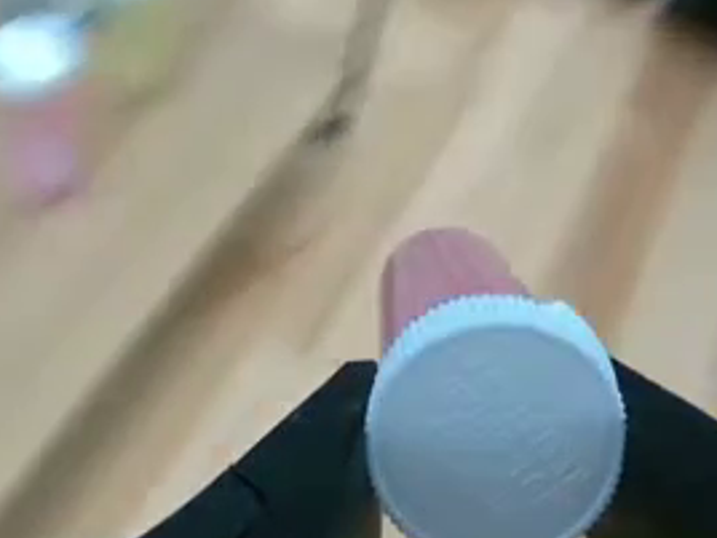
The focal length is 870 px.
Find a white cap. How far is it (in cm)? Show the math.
Location: (496, 432)
Edges: (367, 430), (624, 430)
Size in the image = 624 − 367 = 257 px
Physical size ≈ 2.4 cm
Depth = focal length × physical size ÷ size in the image = 870 × 2.4 ÷ 257 = 8.1 cm
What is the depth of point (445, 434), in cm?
8.2
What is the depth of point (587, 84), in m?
0.470
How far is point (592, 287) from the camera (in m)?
0.393
